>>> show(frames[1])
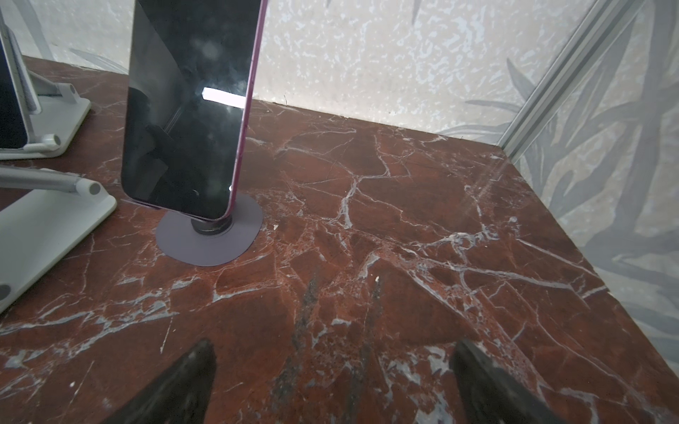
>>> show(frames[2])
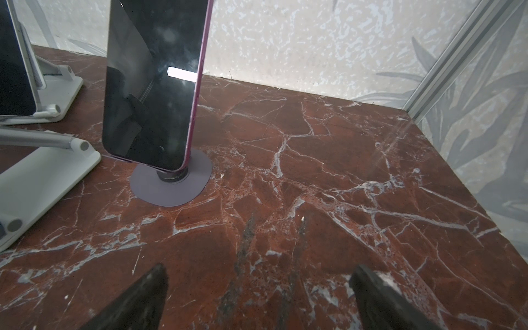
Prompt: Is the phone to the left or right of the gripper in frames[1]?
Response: Left.

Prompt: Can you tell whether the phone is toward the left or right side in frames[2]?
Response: Left.

